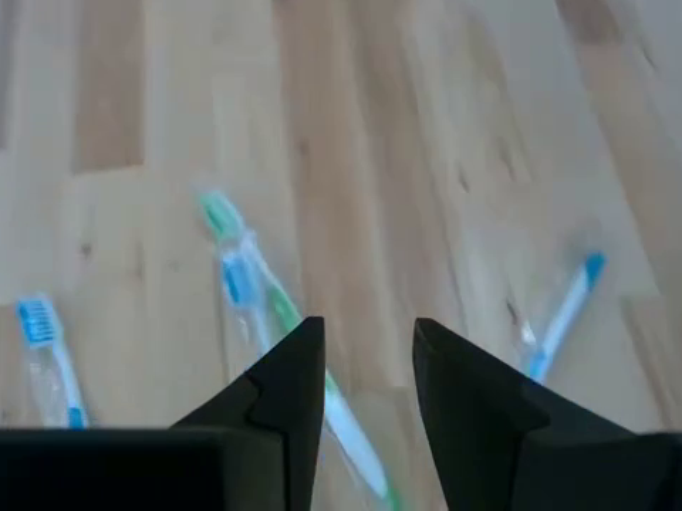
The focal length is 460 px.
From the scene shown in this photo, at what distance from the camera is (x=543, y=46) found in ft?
0.915

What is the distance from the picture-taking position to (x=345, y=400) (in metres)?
0.224

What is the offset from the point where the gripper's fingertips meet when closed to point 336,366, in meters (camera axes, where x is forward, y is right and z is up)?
(0.120, -0.010, -0.037)

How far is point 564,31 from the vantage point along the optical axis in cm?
28.1

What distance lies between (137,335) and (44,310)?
0.049 metres

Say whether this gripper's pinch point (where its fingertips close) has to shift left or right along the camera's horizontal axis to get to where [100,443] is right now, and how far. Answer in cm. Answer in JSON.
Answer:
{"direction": "left", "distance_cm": 2.5}

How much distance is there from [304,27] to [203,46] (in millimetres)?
66

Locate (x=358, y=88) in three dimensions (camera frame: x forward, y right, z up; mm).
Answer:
(277, 10, 100)

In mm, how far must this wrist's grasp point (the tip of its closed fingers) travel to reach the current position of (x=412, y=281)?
134

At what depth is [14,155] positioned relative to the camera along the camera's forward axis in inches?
10.89

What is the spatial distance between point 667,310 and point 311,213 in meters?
0.185

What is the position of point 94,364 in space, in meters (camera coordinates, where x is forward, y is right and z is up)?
(0.236, -0.129, -0.057)

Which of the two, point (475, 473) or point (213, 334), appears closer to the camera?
point (475, 473)

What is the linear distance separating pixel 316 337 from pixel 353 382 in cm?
14.2

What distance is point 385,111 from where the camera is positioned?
0.271 meters

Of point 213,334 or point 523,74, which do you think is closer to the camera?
point 213,334

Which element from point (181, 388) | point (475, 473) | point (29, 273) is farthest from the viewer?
point (29, 273)

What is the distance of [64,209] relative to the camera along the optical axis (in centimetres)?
26.4

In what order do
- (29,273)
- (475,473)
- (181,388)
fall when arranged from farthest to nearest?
(29,273) → (181,388) → (475,473)

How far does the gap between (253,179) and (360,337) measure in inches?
4.24

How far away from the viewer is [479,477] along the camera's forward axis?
70 mm

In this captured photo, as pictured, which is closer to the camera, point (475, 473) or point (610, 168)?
point (475, 473)

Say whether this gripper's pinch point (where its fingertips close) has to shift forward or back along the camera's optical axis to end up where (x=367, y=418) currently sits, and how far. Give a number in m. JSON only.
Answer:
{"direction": "forward", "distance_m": 0.112}

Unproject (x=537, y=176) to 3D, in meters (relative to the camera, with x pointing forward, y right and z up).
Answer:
(0.254, 0.107, 0.043)

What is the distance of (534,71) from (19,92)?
323mm

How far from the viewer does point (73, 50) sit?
298 millimetres

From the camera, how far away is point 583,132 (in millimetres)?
261
